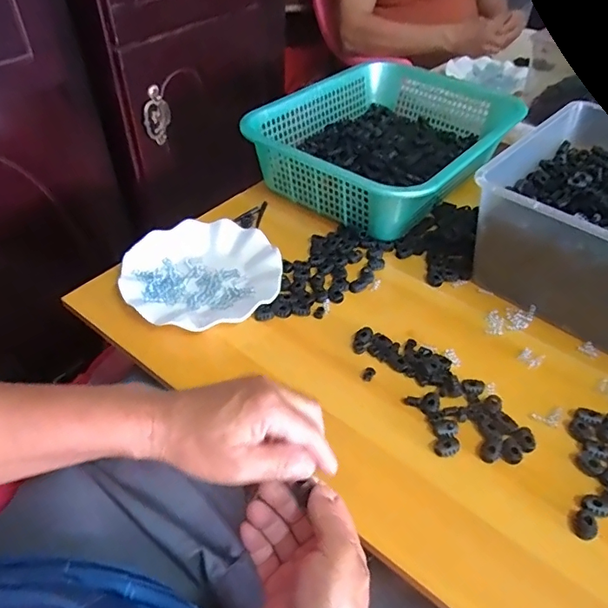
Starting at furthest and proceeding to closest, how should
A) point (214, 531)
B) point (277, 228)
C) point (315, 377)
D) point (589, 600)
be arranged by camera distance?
1. point (277, 228)
2. point (315, 377)
3. point (214, 531)
4. point (589, 600)

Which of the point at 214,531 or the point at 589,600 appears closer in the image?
the point at 589,600

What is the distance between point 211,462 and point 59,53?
0.589 metres

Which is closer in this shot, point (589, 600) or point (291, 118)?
point (589, 600)

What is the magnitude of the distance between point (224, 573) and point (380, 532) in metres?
0.140

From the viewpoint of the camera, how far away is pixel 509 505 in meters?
0.425

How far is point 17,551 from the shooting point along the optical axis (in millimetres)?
435

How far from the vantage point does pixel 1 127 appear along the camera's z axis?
24.68 inches

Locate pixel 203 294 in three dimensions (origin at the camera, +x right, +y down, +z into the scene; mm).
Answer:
(-117, -11, 575)

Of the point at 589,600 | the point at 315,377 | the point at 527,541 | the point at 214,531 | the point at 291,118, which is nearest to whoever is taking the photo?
the point at 589,600

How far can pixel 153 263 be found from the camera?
60.0 cm

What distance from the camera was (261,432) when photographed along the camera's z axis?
34.6 centimetres

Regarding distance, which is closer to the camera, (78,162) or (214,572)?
(214,572)

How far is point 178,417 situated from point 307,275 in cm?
30.2

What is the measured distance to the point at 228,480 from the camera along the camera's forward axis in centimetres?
34.2

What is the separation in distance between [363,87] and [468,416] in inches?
25.08

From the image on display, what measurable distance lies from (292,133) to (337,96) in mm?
124

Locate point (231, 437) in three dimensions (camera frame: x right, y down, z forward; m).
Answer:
(-0.049, 0.090, 0.334)

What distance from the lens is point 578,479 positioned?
17.08 inches

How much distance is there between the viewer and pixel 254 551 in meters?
0.370

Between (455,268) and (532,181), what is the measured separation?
144mm

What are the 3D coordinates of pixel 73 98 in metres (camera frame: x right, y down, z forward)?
(-0.316, -0.282, 0.679)

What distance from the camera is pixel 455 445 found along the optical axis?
0.444 metres
